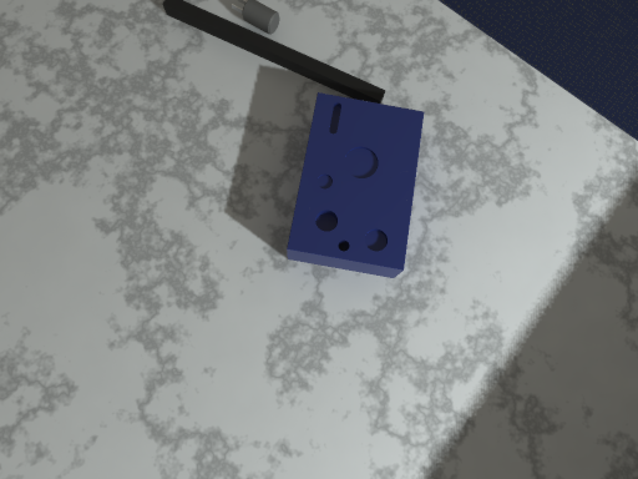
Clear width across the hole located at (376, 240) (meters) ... 0.023
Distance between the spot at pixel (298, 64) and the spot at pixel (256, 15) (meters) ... 0.080
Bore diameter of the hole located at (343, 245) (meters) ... 0.011
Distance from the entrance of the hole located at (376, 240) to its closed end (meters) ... 0.007
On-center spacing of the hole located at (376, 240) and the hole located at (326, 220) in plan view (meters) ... 0.054
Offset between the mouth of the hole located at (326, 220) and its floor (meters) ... 0.012
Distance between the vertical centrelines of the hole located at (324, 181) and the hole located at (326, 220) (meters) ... 0.042
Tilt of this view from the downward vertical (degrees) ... 15
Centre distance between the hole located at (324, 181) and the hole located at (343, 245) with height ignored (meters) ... 0.071
